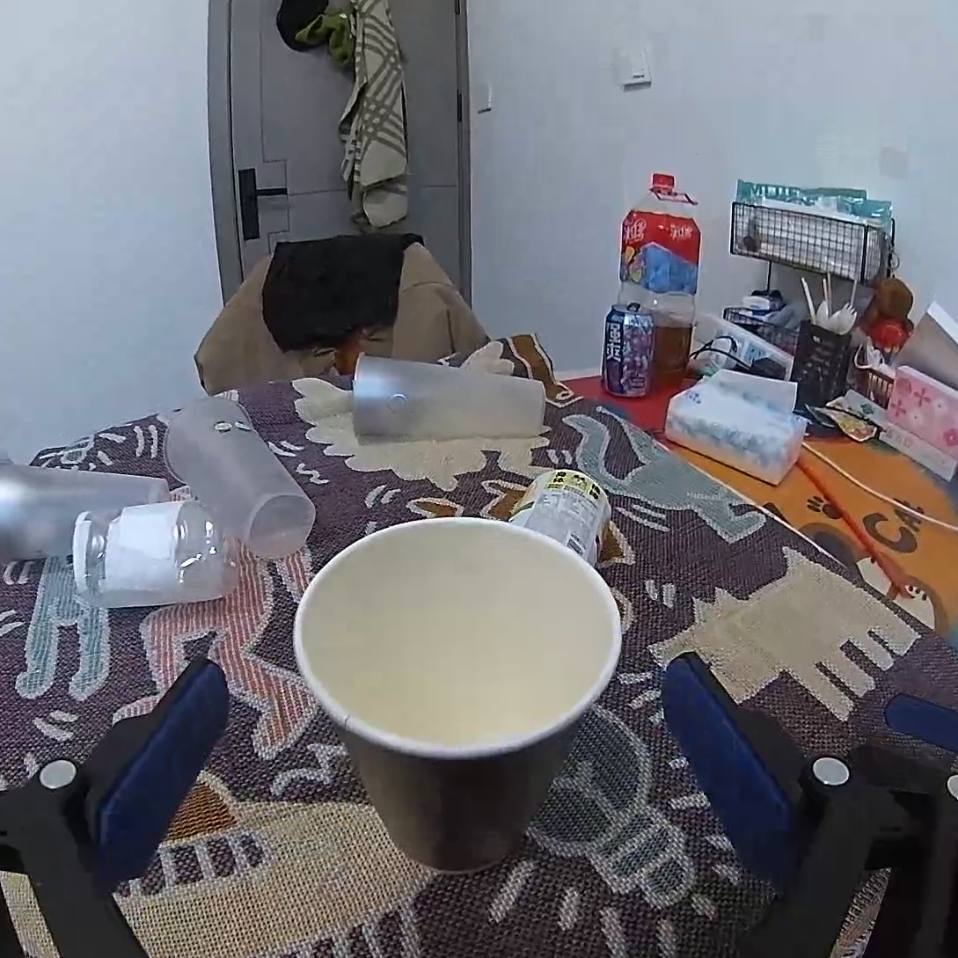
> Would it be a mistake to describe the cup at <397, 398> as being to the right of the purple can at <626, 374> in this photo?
yes
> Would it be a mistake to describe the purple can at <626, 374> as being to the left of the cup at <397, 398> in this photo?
yes
